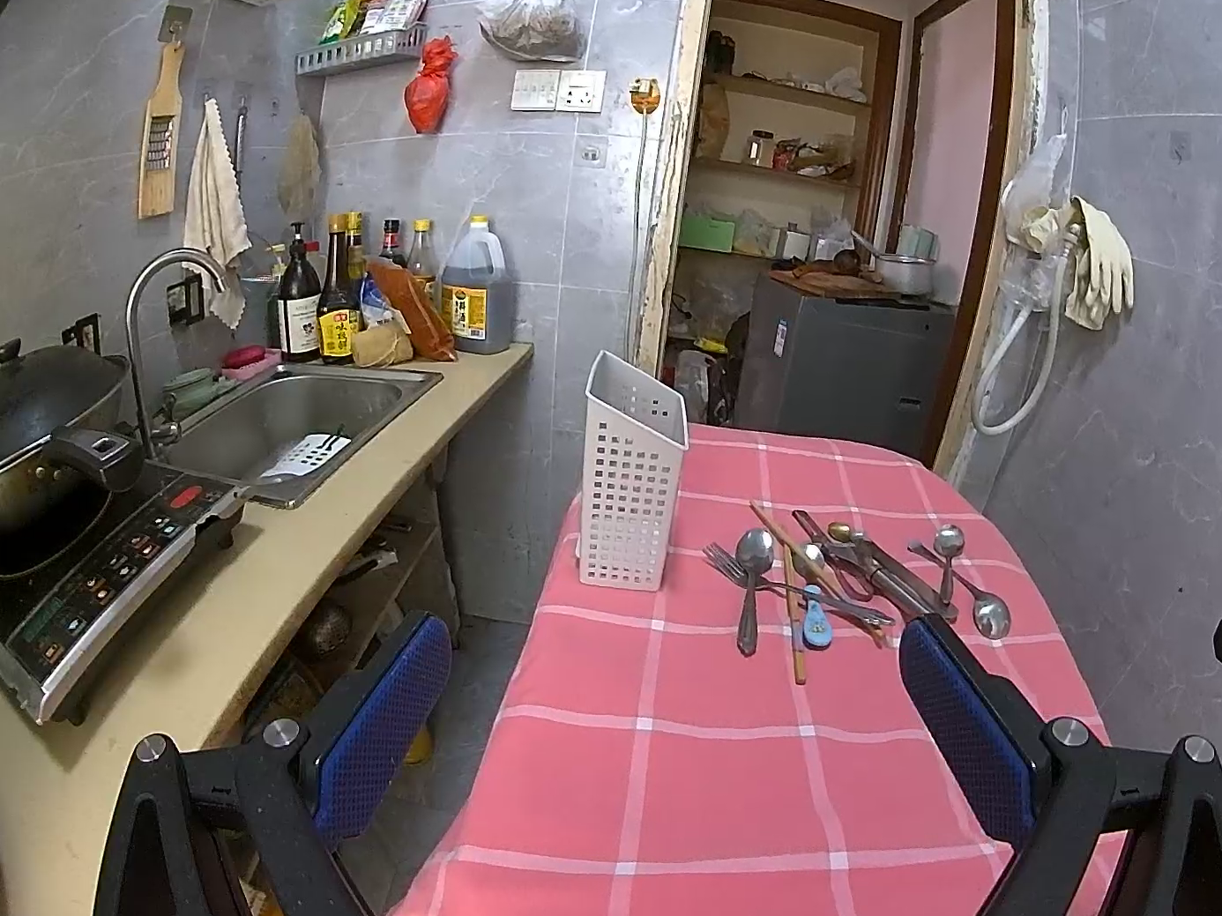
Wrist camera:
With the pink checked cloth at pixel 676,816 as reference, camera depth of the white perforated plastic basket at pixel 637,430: farther.
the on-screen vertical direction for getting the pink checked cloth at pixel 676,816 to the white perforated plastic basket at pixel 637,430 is up
